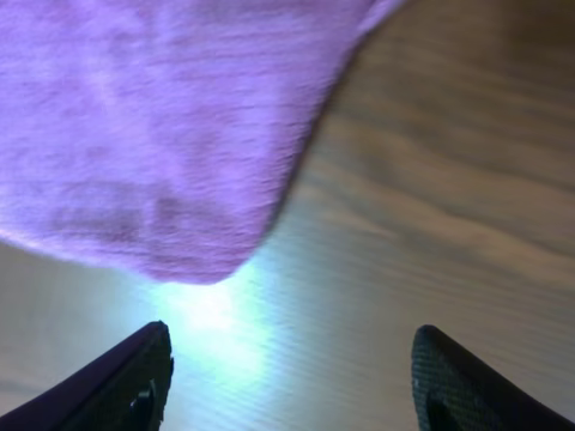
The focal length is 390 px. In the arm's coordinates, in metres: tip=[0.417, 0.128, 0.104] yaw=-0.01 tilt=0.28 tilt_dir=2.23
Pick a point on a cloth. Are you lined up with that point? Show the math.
Cloth: pixel (115, 113)
Spot straight below the gripper: (328, 235)
Gap right in the picture ≈ -0.115 m
Gap up in the picture ≈ 0.063 m
Picture right, in the arm's axes = (cos(yaw), sin(yaw)) = (cos(-0.01), sin(-0.01)) = (1.000, -0.010)
Picture up, in the arm's axes = (-sin(yaw), cos(yaw)) = (0.010, 1.000)
Move = gap right · picture right + gap up · picture up = -0.115 · (1.000, -0.010) + 0.063 · (0.010, 1.000) = (-0.114, 0.064) m
New position = tip + move = (0.417, 0.128) + (-0.114, 0.064) = (0.303, 0.192) m
Length of the move = √((-0.114)² + 0.064²) = 0.131 m
Lined up (within 0.02 m)? 0.131 ≥ 0.02, so no
